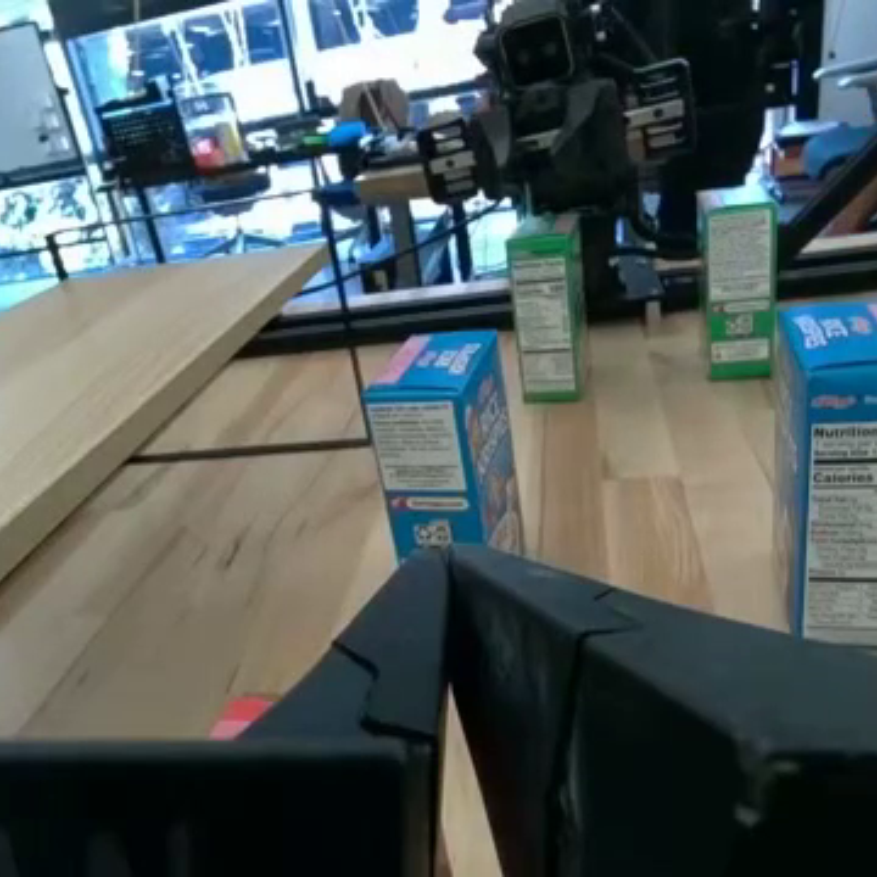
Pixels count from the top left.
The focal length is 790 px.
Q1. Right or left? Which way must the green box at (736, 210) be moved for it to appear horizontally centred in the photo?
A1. left

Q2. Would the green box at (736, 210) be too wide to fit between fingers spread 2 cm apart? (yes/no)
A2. yes

